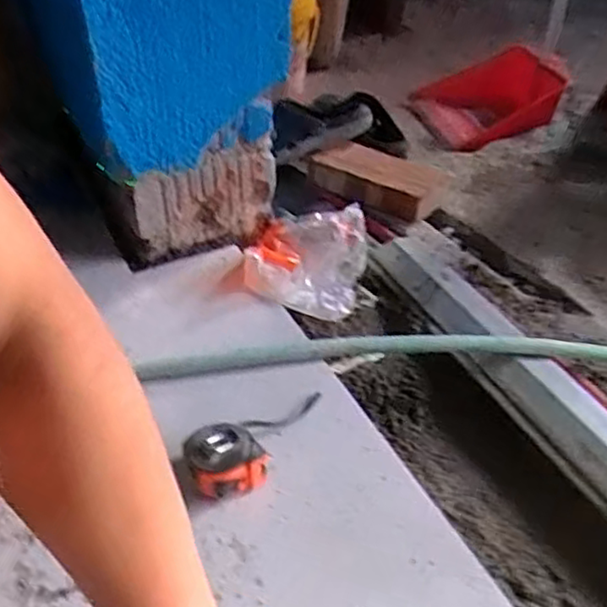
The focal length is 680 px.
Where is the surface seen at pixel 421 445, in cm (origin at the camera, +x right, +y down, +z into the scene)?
(12.8, 15.4, 73.1)

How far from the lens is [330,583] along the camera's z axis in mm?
522

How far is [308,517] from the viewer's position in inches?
22.36

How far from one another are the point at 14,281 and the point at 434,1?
6.966 ft

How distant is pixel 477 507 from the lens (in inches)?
26.43

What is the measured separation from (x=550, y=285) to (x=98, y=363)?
0.812 metres

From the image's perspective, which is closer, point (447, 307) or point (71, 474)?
point (71, 474)

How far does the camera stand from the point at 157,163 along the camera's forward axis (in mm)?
780

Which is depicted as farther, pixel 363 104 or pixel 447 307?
pixel 363 104

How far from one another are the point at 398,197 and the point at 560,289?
28.2 centimetres

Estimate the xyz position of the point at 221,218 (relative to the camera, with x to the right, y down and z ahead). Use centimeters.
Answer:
(-10.5, -10.8, 87.2)

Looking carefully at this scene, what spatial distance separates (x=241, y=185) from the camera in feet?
2.815

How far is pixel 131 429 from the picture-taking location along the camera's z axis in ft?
0.993

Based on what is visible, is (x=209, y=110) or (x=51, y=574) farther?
(x=209, y=110)

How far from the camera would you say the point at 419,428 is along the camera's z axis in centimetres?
74.6

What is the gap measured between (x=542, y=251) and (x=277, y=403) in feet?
1.779

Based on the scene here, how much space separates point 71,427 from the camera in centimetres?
28.8

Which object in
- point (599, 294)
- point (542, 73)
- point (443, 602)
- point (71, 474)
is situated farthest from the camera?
point (542, 73)

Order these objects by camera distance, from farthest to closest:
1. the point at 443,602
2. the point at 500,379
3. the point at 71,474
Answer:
the point at 500,379, the point at 443,602, the point at 71,474

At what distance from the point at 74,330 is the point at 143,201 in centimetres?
54.5

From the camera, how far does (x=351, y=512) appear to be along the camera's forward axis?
57.5 centimetres

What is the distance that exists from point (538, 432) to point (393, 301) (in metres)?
0.252

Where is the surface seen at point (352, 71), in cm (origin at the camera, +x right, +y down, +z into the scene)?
(13.1, -62.9, 187.7)
